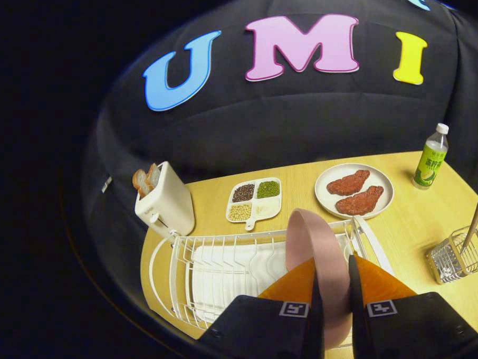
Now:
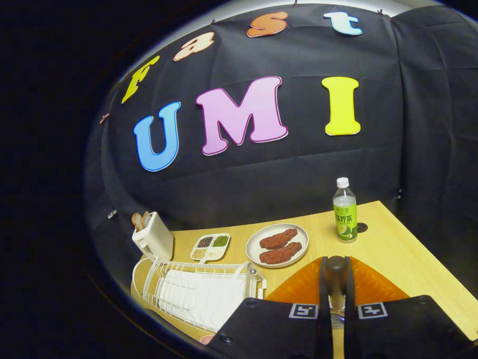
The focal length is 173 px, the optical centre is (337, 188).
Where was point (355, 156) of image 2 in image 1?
[413, 104]
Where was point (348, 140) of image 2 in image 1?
[408, 89]
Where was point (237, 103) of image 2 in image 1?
[304, 31]
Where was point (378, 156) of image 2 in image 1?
[430, 110]
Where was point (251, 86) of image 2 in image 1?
[323, 19]
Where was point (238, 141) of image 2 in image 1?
[299, 67]
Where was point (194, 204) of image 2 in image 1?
[222, 144]
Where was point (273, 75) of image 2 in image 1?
[349, 15]
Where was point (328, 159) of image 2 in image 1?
[391, 102]
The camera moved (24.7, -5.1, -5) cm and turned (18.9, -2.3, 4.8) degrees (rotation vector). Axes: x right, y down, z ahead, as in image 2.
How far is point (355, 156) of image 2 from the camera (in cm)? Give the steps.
In image 1: (413, 104)
Lens distortion: too large to triangulate
Depth ≈ 74.5 cm
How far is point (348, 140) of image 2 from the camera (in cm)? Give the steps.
In image 1: (408, 89)
Lens distortion: too large to triangulate
Depth ≈ 70.6 cm
